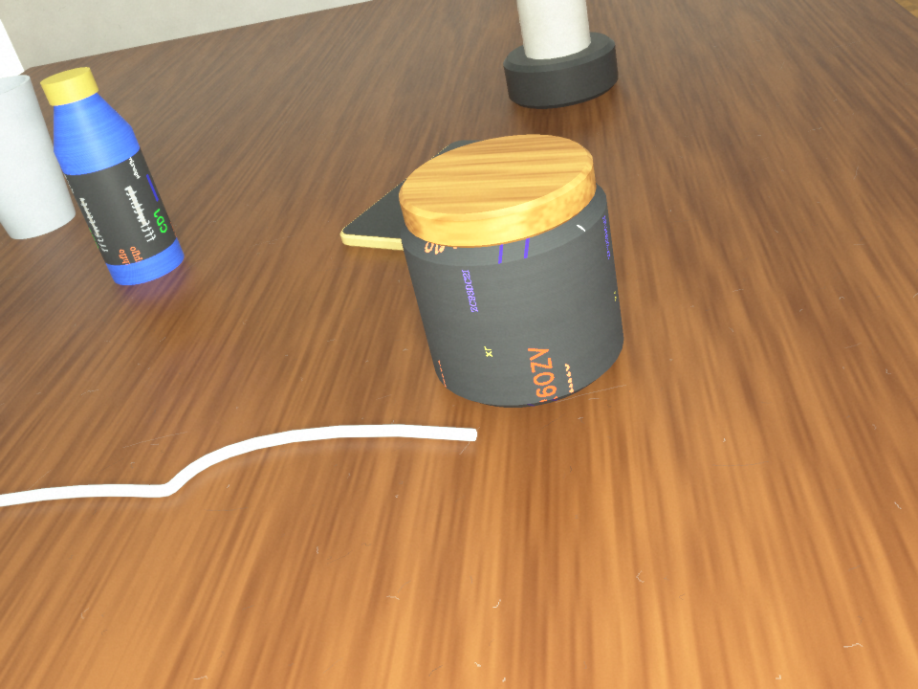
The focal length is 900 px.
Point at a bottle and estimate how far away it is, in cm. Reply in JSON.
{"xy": [110, 181], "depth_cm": 55.5}
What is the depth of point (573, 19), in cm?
69.4
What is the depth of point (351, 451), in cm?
39.4
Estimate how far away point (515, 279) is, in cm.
35.4
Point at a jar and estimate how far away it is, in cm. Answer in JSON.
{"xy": [513, 269], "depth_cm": 35.1}
